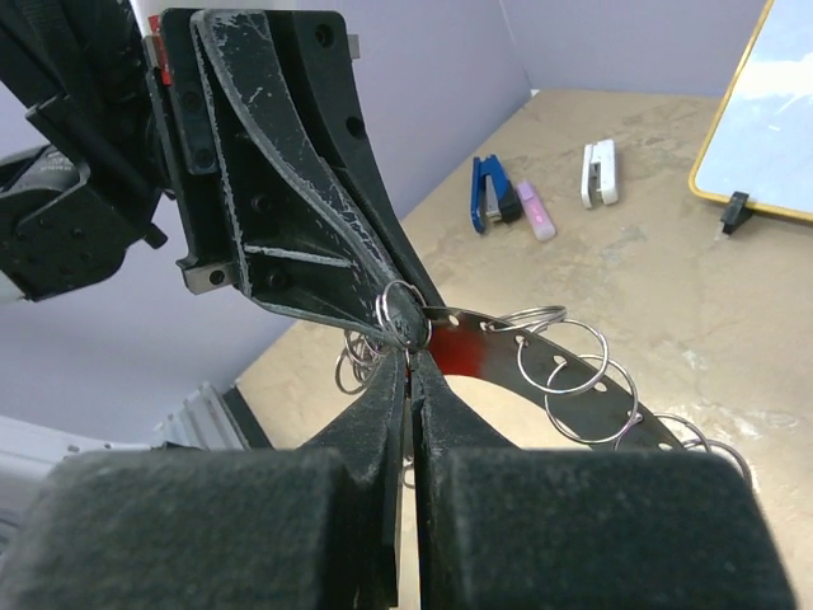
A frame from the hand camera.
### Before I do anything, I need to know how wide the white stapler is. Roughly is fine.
4 cm

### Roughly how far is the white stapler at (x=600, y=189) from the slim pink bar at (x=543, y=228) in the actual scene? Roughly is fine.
8 cm

